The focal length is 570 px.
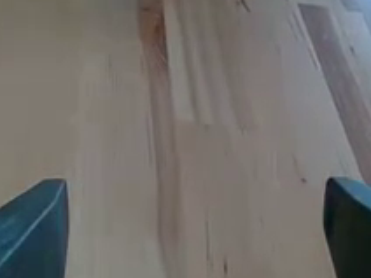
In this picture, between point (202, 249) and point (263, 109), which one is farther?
point (263, 109)

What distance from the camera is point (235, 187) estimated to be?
0.809 ft

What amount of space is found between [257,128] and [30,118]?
4.17 inches

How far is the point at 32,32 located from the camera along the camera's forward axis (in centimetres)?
28.0

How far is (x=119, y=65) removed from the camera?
279 millimetres

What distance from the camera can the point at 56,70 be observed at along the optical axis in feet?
0.873

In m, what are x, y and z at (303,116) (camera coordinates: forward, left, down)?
(0.288, -0.058, -0.012)

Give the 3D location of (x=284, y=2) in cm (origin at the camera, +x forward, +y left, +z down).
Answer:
(35.7, -6.2, -8.6)

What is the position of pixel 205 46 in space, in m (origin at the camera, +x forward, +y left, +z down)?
(0.307, -0.011, -0.050)

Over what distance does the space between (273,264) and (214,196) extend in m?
0.036

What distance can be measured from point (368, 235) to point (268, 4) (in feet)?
0.913

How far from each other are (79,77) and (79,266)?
3.86 inches

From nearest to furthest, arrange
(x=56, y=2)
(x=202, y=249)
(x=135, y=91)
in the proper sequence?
(x=202, y=249) → (x=135, y=91) → (x=56, y=2)

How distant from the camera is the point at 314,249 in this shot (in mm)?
236

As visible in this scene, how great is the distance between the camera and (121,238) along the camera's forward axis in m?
0.216

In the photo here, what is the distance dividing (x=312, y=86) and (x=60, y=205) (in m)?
0.232

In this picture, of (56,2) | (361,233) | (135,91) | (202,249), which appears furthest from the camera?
(56,2)

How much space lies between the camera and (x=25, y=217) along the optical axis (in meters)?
0.085

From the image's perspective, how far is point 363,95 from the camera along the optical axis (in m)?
0.313

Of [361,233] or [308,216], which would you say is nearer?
[361,233]

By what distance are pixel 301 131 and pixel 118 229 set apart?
110 millimetres

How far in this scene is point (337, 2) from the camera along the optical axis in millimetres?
373

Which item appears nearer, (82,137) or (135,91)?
(82,137)
